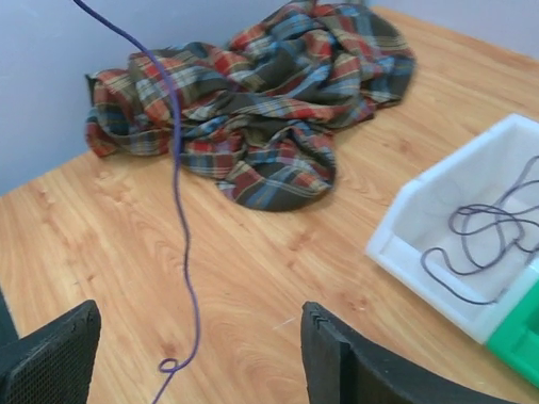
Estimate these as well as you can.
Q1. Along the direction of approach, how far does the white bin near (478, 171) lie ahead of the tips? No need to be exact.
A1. Approximately 25 centimetres

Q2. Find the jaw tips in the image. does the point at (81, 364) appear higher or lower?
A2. Lower

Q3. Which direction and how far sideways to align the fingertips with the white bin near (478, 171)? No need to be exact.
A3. 24 centimetres to the right

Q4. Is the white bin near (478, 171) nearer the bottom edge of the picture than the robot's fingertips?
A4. No

